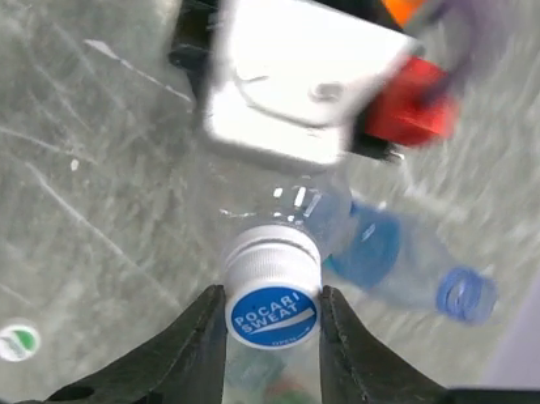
Tell me how far the end effector's fingertips are from the blue label seen at (273, 317). Use metres. No need to be exact. Tell me briefly.
Right now, the blue label seen at (273, 317) is 0.01 m from the gripper tips.
